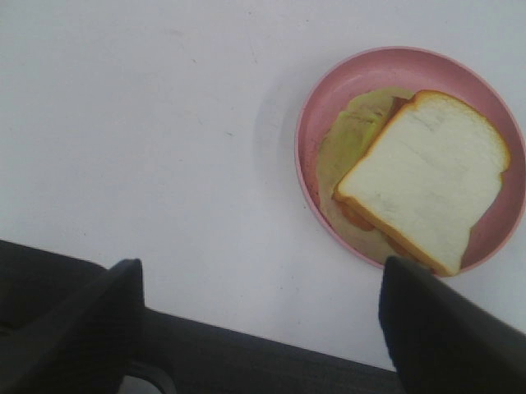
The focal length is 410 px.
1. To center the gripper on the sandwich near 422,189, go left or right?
Pretty sure it's right.
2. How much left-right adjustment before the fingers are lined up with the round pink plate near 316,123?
Should be 2.2in right.
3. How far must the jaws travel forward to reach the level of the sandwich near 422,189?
About 7.9in along the axis.
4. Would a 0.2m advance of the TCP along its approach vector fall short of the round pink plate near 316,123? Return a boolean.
true
